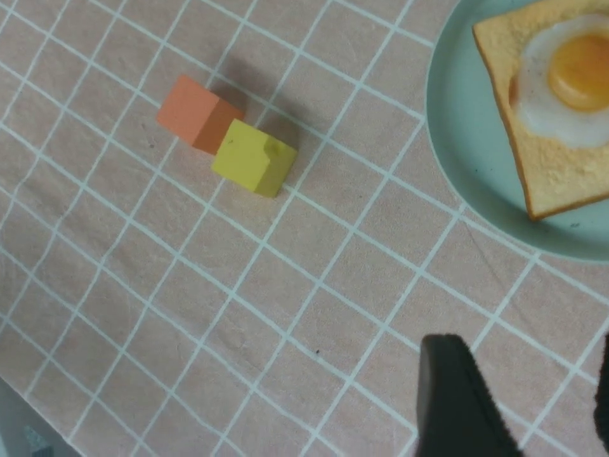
- Distance (point 73,402, point 68,281) (inches): 3.5
- nearest pick (point 568,321, point 68,281): point 568,321
- camera depth of point 505,403 (inches): 12.6
- point 73,402 depth estimate (inches): 16.3
